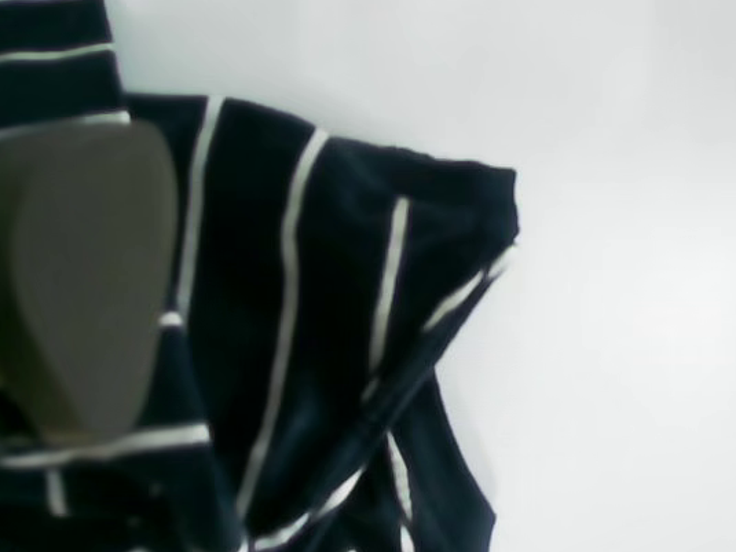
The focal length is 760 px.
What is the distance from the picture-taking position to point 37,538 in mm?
194

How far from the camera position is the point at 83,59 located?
20.2cm

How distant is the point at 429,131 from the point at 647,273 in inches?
3.15

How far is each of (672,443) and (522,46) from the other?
13.3cm

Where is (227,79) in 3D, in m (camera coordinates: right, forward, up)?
(-0.038, 0.210, 0.054)

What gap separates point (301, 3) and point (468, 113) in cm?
5.6

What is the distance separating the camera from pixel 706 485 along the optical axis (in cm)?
23.8

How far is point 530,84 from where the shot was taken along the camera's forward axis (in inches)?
8.47

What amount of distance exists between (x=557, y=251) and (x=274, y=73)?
97 millimetres

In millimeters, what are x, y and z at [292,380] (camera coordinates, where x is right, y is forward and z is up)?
(-18, 198, -26)

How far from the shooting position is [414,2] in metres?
0.211

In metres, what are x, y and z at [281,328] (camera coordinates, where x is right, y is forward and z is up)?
(-0.021, 0.197, -0.013)

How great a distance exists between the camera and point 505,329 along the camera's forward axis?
0.225m

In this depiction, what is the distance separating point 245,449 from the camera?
0.198 metres

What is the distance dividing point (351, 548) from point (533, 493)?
0.197ft

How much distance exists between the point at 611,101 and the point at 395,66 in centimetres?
6.6

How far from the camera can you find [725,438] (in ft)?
0.773

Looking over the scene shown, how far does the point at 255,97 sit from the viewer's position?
0.211 m
